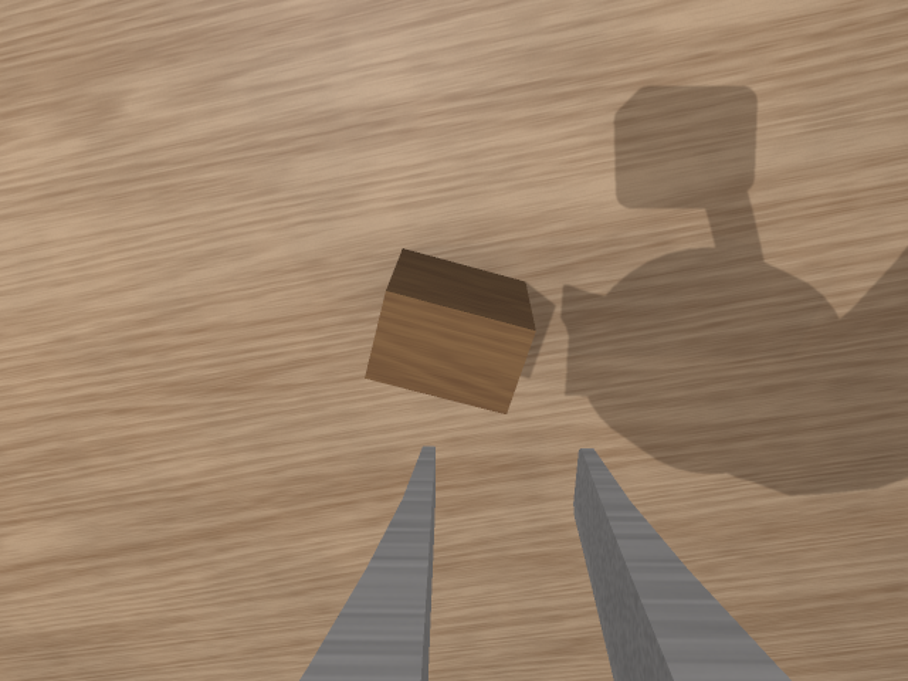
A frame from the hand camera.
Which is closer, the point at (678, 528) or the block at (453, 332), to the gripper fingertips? Of the point at (678, 528) and the block at (453, 332), the fingers are closer to the block at (453, 332).
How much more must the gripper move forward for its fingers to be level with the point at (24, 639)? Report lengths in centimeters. The point at (24, 639) lies ahead of the gripper tips, along the gripper axis, by 21.5 centimetres.
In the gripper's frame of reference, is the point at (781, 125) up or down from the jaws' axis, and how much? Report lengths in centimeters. In the gripper's frame, the point at (781, 125) sits relative to its pointing line, up or down, at 4.7 centimetres up.
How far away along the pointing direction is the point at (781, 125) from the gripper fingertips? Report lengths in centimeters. Only counting the approach direction, the point at (781, 125) is forward of the fingertip plane by 19.4 centimetres.
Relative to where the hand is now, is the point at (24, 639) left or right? Relative to the gripper, the point at (24, 639) is on the left.
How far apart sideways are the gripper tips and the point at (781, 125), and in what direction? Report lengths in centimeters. The side offset from the fingertips to the point at (781, 125) works out to 13.1 centimetres right.
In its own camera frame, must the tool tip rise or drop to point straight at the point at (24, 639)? To line up on the point at (24, 639), the camera view shows the gripper should go down.
